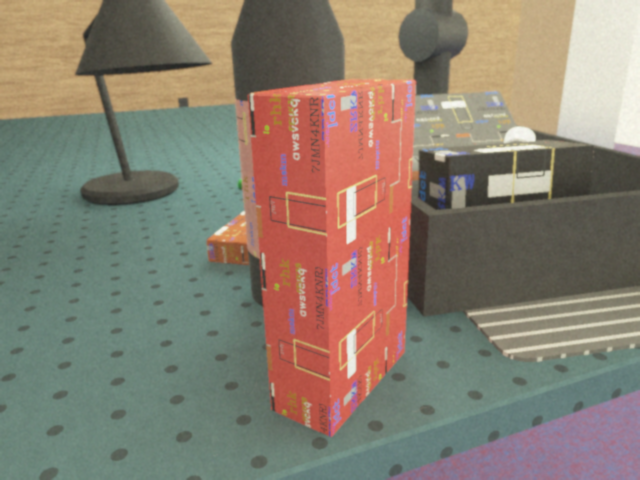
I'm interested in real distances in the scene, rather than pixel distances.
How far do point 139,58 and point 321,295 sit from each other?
1.257ft

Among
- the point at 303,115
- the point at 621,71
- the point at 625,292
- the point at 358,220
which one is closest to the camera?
the point at 303,115

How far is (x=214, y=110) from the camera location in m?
1.555

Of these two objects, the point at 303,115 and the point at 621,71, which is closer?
the point at 303,115

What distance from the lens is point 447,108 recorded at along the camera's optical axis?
1.996ft

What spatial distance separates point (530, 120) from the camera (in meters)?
2.884

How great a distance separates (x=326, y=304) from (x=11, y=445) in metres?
0.176

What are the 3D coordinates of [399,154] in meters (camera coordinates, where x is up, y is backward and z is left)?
(0.044, -0.257, -0.041)

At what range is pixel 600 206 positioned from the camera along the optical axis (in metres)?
0.354

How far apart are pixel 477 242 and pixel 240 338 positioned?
0.173 m

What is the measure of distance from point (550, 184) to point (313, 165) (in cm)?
29.3

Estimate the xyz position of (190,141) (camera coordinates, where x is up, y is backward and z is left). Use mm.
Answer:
(206, -1052, 271)

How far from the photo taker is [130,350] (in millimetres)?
328

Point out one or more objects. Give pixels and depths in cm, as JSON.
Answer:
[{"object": "box", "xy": [332, 239], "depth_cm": 21.6}]

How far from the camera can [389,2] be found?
13.721ft

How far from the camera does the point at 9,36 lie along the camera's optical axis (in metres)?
2.783

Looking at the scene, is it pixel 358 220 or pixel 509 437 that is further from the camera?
pixel 509 437

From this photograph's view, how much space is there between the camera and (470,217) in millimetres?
333
